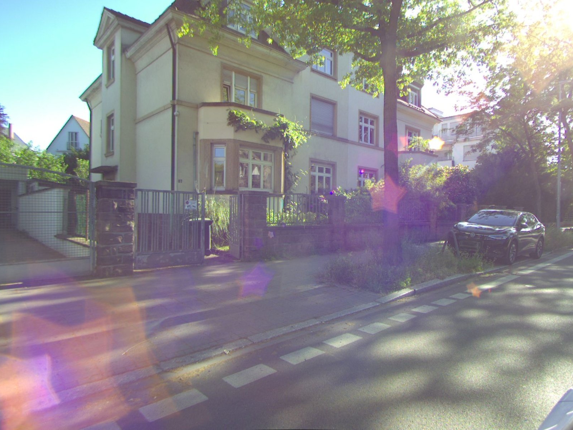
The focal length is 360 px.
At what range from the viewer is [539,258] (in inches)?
459

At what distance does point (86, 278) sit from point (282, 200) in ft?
31.0

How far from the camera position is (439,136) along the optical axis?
136 feet

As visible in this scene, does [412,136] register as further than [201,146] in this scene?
Yes

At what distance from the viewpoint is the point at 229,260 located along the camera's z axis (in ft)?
30.4

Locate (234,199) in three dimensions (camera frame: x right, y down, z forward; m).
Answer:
(-1.47, -0.41, 10.03)

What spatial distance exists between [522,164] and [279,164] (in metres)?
21.8

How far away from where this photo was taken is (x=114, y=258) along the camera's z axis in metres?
7.07

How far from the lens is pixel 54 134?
5365 cm

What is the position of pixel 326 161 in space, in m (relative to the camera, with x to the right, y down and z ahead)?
(2.13, -2.71, 18.69)

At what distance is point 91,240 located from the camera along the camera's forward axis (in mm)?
6985

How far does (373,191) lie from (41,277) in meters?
10.0

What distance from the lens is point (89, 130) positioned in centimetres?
2218

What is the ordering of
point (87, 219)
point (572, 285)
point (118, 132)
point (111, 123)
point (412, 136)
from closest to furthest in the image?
point (572, 285)
point (87, 219)
point (118, 132)
point (111, 123)
point (412, 136)

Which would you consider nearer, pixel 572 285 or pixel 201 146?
pixel 572 285

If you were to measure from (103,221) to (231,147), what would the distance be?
7.04 m

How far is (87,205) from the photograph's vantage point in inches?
336

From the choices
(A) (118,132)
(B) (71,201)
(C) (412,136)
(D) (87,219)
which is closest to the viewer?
(D) (87,219)

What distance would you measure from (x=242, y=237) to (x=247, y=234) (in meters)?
0.21

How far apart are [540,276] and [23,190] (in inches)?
862

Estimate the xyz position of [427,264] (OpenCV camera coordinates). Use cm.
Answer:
(327, 112, 820)

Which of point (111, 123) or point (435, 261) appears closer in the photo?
point (435, 261)

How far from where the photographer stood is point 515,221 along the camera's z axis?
432 inches
